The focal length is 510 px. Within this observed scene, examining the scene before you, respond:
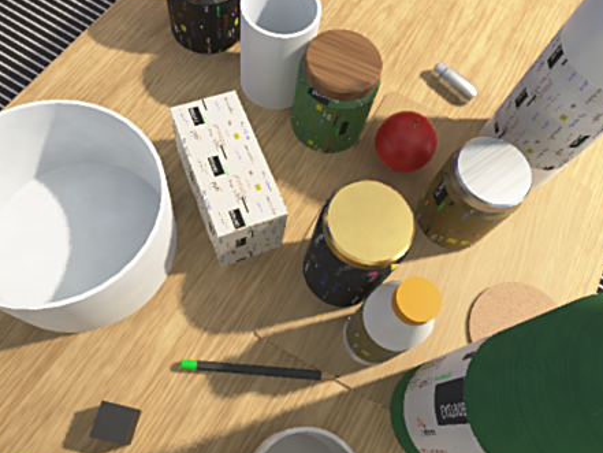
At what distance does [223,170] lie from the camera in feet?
1.375

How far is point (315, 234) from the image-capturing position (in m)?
0.390

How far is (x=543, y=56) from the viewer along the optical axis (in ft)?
1.414

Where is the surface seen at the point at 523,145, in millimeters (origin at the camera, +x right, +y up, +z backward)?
(205, 75, -480)

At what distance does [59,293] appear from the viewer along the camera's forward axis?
43.8cm

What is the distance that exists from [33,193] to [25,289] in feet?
0.300

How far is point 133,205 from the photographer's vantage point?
476mm

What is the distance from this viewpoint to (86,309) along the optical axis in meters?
0.375

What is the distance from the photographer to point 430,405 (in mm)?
342

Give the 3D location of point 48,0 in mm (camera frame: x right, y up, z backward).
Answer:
(-673, 598, -1352)

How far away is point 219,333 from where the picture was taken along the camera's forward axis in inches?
17.51

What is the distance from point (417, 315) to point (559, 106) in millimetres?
229

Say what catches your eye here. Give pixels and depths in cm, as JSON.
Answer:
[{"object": "jar", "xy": [335, 89], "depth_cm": 43.4}, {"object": "cube", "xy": [115, 423], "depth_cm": 38.4}]

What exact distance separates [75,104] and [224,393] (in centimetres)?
26.4
